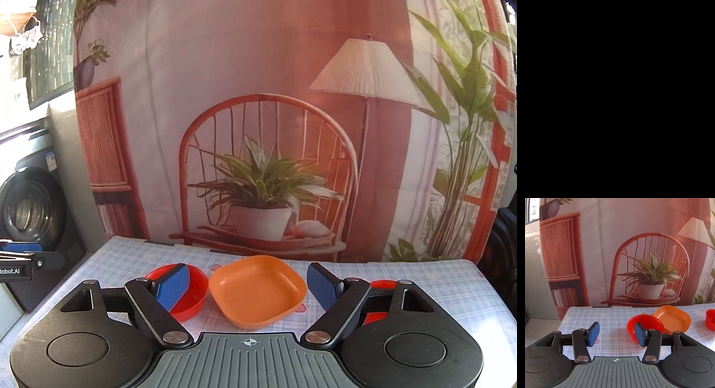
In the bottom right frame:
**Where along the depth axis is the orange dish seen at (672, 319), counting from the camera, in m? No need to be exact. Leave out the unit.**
0.41

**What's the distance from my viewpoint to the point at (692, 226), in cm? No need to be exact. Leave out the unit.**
37

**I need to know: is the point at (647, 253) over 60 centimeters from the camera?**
no

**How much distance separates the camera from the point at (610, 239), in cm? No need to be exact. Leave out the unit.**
40

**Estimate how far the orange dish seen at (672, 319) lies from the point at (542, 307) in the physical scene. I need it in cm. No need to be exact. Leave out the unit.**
120

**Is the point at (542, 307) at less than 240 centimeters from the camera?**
yes

